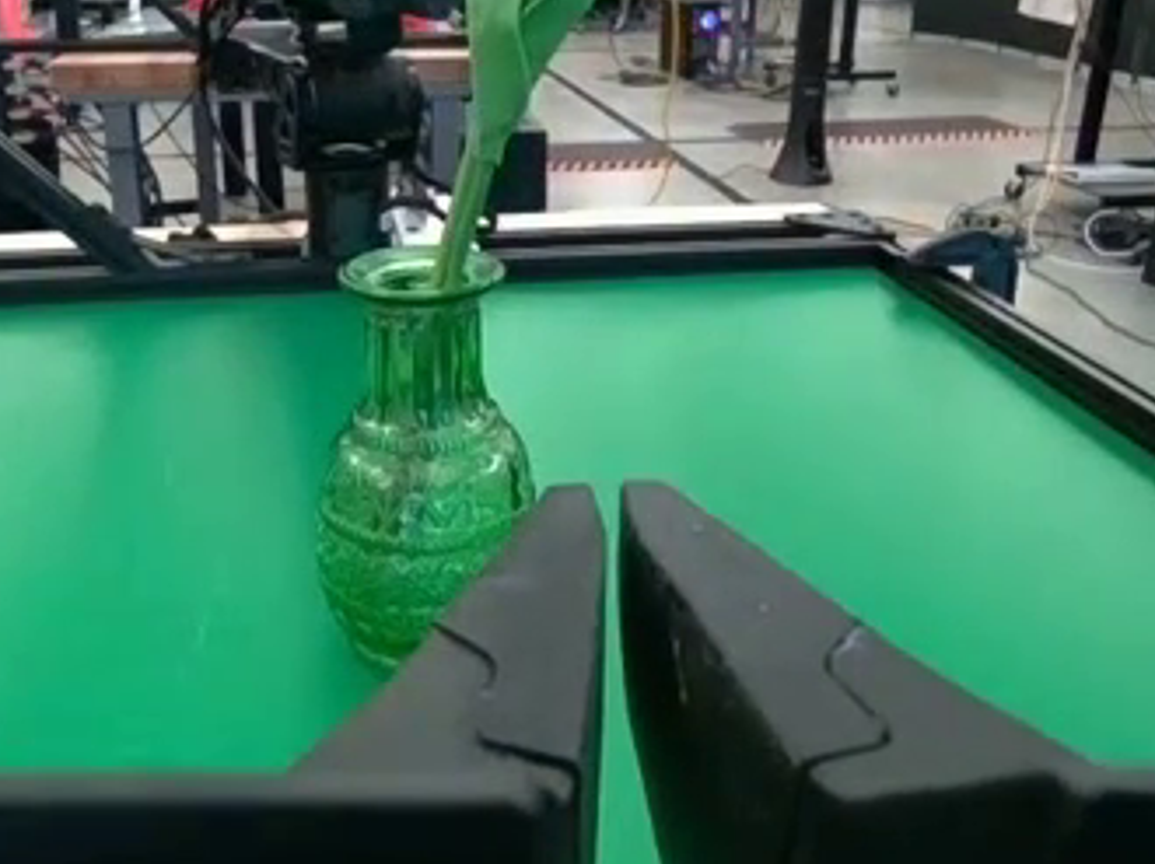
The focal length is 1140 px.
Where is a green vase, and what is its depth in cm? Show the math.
Location: (432, 487)
Edges: (334, 456), (526, 456)
Size in pixels = 526 - 334 = 192 px
True size ≈ 6.0 cm
Distance = focal length · true size / size in pixels = 1140 · 6.0 / 192 = 35.6 cm
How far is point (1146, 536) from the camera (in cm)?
45.0
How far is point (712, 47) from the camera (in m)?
5.983
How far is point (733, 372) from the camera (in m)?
0.618
